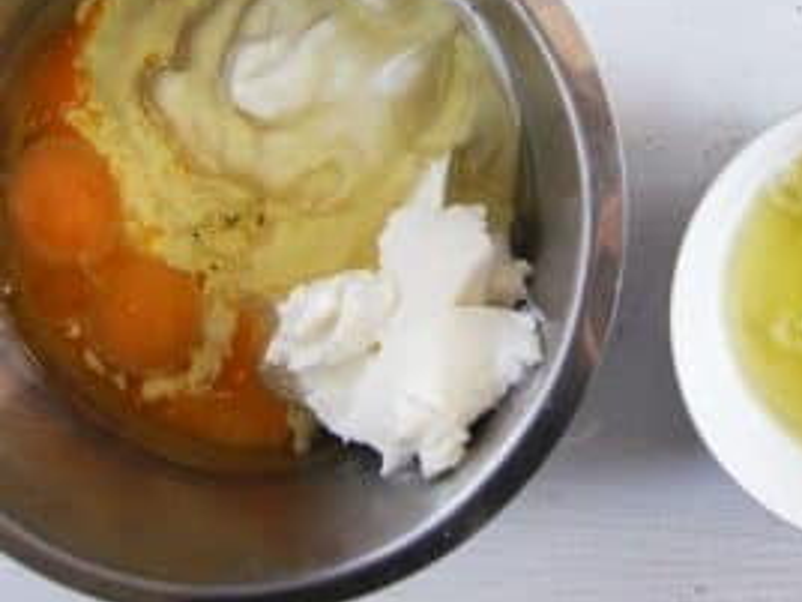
**Give me the range from the camera to the white cream dollop.**
805 mm

**I need the actual distance from the white cream dollop seen at <411, 333> to the egg yolk seen at <234, 399>, not the on-screen one.**
70 mm

**I'd like the distance from the camera to the surface at <291, 193>.**
839 mm

**how far between the surface at <231, 399> and the surface at <653, 366>**
127 mm

**Compute the depth of the egg yolk seen at <234, 399> in camera coordinates.**
840 mm

**Is the surface at <653, 366> at less than 2000 mm from the camera? Reply YES or NO.**
YES

**how far away is the surface at <49, 211> from the camera in this shot**
843 mm

